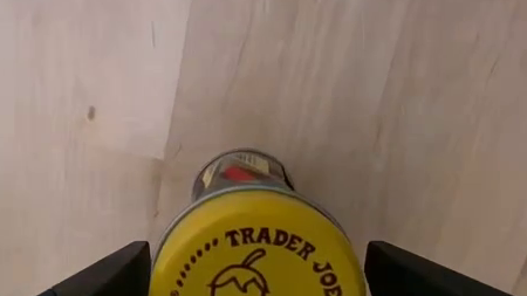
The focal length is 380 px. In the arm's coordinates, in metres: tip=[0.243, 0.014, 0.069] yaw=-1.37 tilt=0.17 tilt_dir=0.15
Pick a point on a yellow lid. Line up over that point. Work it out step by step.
Yellow lid: pixel (257, 295)
Spot straight below the gripper: (257, 264)
Error right in the image ≈ -0.003 m
Error up in the image ≈ 0.004 m
Image right, in the arm's axes = (cos(yaw), sin(yaw)) = (cos(-1.37), sin(-1.37)) = (0.199, -0.980)
Image up, in the arm's axes = (-sin(yaw), cos(yaw)) = (0.980, 0.199)
Move = error right * image right + error up * image up = -0.003 * (0.199, -0.980) + 0.004 * (0.980, 0.199) = (0.003, 0.004) m
Goal = tip + move = (0.243, 0.014) + (0.003, 0.004) = (0.246, 0.018) m
Length of the move = sqrt(0.003^2 + 0.004^2) = 0.005 m
Already lined up (within 0.02 m)? 0.005 < 0.02, so yes
